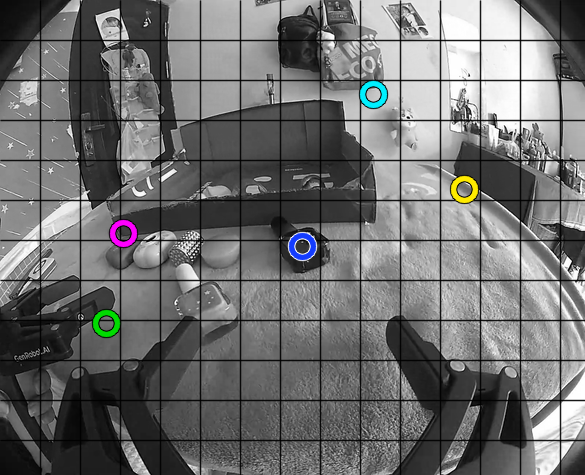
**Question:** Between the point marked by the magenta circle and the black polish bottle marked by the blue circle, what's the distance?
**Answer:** 279 millimetres

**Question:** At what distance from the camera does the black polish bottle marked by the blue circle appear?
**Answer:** 171 millimetres

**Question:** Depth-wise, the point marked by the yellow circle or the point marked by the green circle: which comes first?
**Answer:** The point marked by the green circle

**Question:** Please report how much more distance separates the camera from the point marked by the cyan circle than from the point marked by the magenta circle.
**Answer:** 688 millimetres

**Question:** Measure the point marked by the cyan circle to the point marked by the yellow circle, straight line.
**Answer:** 1007 millimetres

